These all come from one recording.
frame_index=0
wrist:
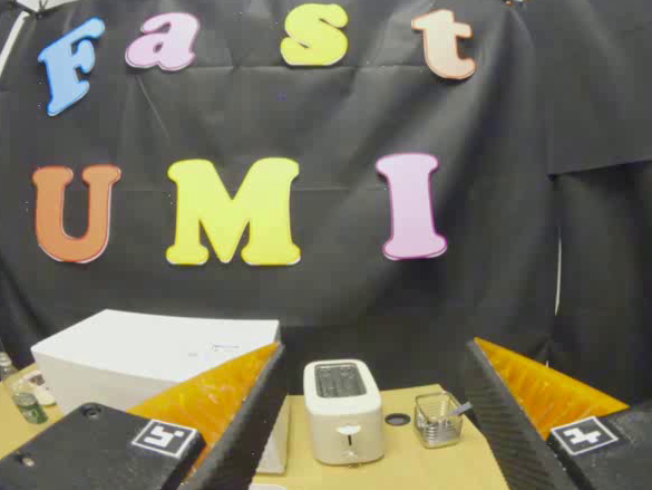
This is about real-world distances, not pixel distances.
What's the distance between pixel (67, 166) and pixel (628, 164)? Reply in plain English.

Best guess: 146 centimeters.

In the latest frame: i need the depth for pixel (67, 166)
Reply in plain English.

82 centimeters from the camera.

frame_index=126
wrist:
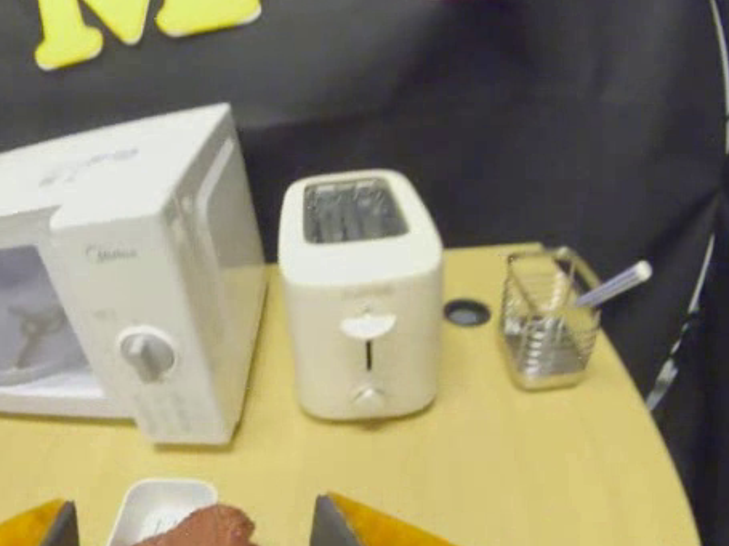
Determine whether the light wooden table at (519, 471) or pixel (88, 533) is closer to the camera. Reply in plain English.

That would be pixel (88, 533).

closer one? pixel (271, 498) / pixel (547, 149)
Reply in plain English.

It looks like pixel (271, 498) is nearer.

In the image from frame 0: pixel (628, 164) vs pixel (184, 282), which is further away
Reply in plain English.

Pixel (184, 282) is further.

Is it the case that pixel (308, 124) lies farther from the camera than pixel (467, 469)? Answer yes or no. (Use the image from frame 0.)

Yes

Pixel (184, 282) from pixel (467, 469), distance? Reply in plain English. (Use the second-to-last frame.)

They're about 80 centimeters apart.

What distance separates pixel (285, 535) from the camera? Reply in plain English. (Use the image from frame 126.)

It's about 33 centimeters away.

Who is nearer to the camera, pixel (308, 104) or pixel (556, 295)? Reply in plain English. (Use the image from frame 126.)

Pixel (556, 295) is the nearer one.

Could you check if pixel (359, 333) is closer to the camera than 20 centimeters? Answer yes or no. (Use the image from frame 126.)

No

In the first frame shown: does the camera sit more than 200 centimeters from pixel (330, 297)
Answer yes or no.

No

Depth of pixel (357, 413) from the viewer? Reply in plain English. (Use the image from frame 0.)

It's 50 centimeters away.

